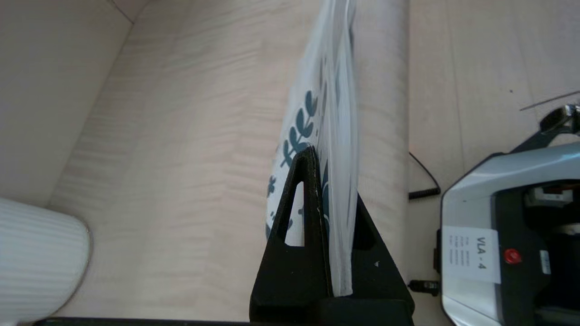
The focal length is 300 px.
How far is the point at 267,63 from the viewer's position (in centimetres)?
27.9

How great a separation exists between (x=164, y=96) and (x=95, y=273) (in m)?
0.185

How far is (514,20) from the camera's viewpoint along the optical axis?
1.022 meters

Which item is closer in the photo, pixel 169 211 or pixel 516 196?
pixel 169 211

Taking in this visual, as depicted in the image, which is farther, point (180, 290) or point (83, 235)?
point (83, 235)

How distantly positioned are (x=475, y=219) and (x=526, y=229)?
91 millimetres

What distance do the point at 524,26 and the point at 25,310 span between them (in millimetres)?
1399

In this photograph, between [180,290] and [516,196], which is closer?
[180,290]

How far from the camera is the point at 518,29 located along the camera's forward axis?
39.55 inches

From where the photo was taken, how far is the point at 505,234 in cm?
60.1

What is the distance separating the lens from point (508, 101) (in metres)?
0.920

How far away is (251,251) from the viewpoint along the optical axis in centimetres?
20.8

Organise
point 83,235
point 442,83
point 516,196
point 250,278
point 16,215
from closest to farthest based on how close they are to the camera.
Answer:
point 250,278
point 16,215
point 83,235
point 516,196
point 442,83

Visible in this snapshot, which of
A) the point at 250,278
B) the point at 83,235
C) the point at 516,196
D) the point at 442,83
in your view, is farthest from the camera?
the point at 442,83

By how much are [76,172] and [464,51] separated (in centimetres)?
118.2

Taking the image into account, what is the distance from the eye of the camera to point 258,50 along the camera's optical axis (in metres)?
0.292

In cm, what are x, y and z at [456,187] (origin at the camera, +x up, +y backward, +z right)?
(-4.0, -63.7, 35.7)

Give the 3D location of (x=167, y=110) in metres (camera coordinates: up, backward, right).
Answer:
(0.061, -0.308, -0.130)

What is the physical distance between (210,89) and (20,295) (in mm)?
227

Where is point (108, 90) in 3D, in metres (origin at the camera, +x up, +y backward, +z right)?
(0.100, -0.372, -0.233)

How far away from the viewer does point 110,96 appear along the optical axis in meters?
0.364

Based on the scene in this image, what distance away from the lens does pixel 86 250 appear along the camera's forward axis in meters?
0.263

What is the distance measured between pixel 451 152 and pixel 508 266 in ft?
1.371
